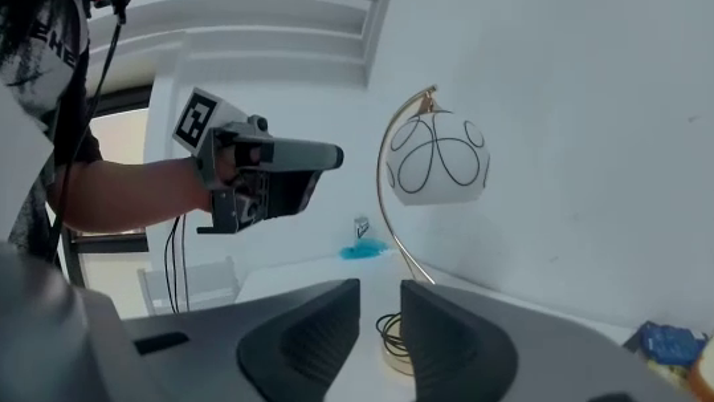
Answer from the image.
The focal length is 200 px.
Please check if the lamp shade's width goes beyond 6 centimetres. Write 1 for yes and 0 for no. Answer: 1
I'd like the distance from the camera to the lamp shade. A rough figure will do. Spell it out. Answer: twenty centimetres
